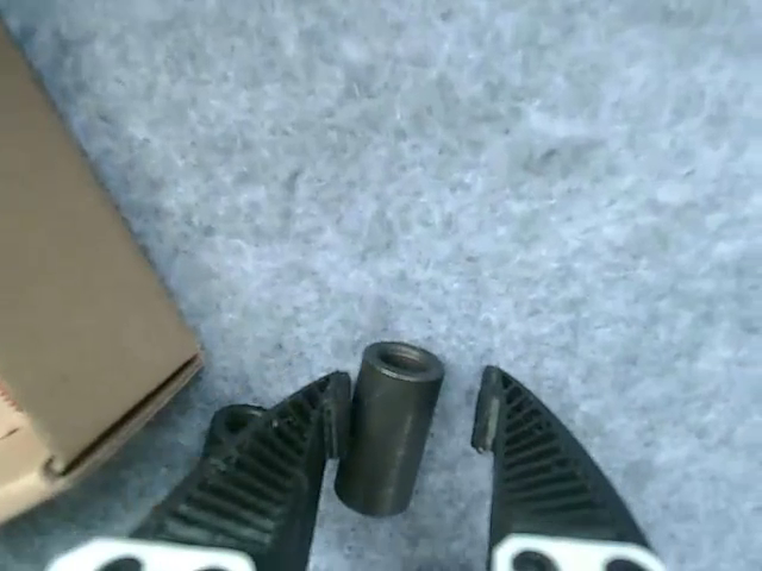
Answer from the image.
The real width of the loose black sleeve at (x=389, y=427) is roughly 0.016 m.
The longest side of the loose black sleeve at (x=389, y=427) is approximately 0.037 m.
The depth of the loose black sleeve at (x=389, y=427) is 0.108 m.
